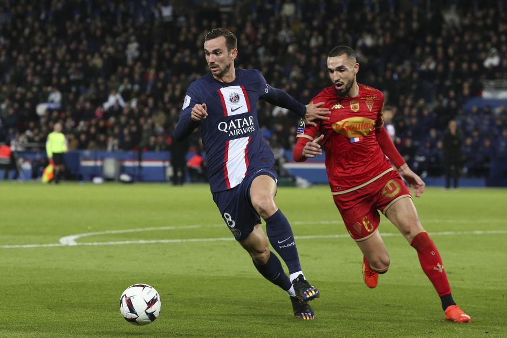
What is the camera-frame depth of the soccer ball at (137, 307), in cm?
1210.2
